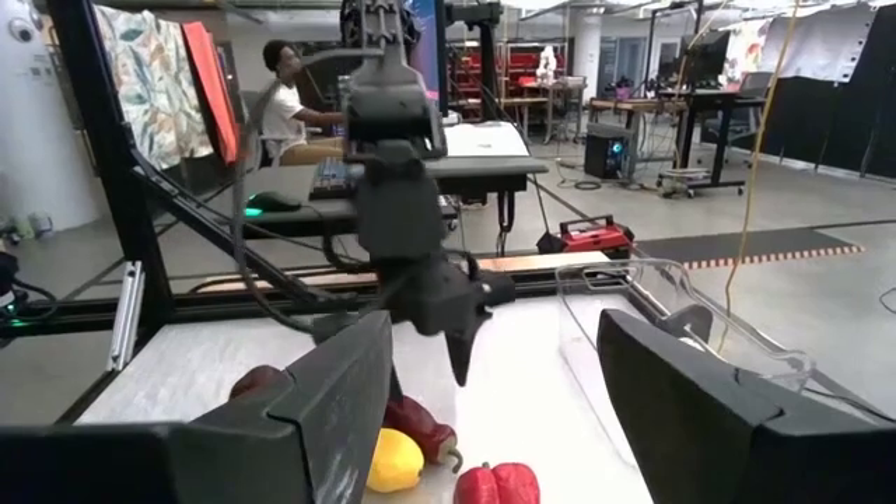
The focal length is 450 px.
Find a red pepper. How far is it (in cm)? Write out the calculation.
Location: (501, 485)
Edges: (457, 483), (536, 483)
Size in pixels = 536 - 457 = 79 px
Physical size ≈ 6.0 cm
Distance = focal length × physical size / size in pixels = 450 × 6.0 / 79 = 34.2 cm
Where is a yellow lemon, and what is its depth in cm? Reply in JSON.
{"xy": [396, 466], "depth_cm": 38.7}
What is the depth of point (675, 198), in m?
4.72
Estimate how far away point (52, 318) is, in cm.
73.7
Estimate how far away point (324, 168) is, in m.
1.45
